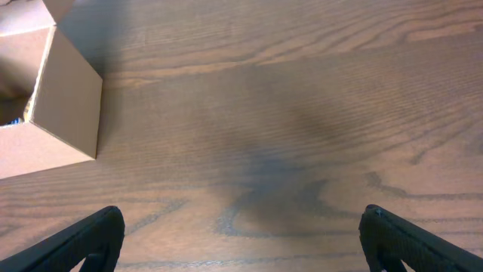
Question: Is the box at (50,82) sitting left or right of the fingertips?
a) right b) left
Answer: b) left

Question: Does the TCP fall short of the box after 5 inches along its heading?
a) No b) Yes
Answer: b) Yes

